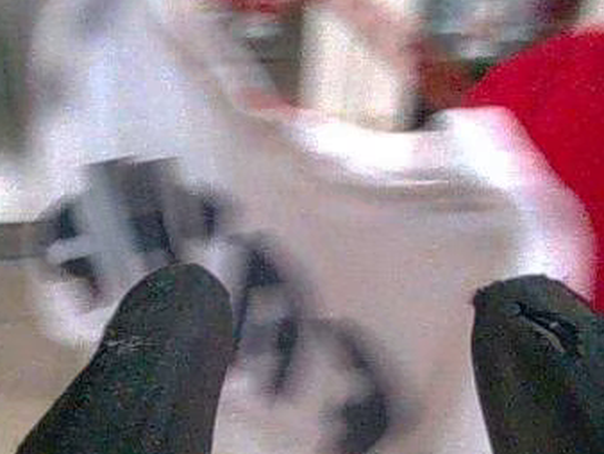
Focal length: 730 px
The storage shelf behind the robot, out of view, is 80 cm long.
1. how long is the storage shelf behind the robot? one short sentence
The storage shelf is 80 cm long.
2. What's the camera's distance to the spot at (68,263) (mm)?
It's about 496 mm away.
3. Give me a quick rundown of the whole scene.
Two dark gripper fingers reach up from the bottom of the frame, spread well apart. Beyond them is a large pale piece of fabric, likely a shirt, with a dark pattern on it. There's a bright red area at the right and a cluttered, indistinct background along the top.
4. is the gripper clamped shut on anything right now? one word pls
No
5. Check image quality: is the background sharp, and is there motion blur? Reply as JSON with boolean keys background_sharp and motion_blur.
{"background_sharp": false, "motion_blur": true}
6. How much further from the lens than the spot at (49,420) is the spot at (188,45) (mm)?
Around 300 mm deeper.
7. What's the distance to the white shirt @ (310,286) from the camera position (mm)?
Depth: 363 mm.
